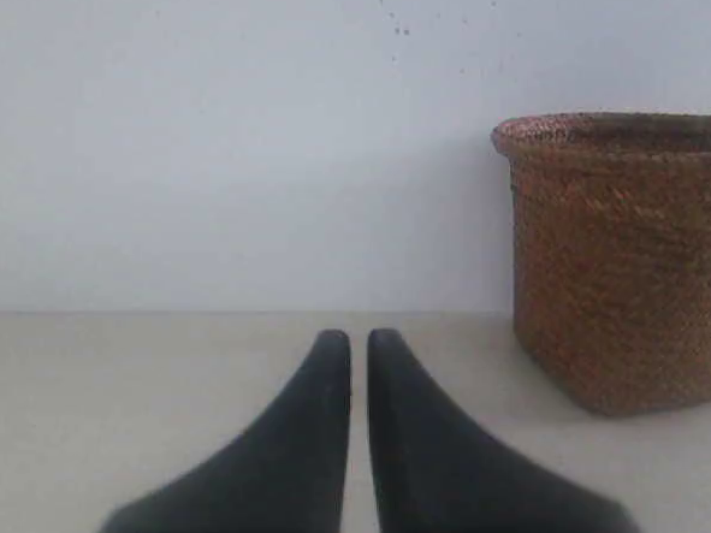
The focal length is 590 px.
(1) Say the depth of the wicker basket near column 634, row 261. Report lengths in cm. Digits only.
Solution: 46.8
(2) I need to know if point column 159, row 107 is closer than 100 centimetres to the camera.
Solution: Yes.
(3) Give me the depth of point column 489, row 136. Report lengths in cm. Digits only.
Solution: 64.7
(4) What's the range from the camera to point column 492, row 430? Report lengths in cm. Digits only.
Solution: 50.8
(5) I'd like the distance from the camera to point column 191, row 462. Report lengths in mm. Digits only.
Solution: 472
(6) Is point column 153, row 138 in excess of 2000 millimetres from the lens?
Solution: No.
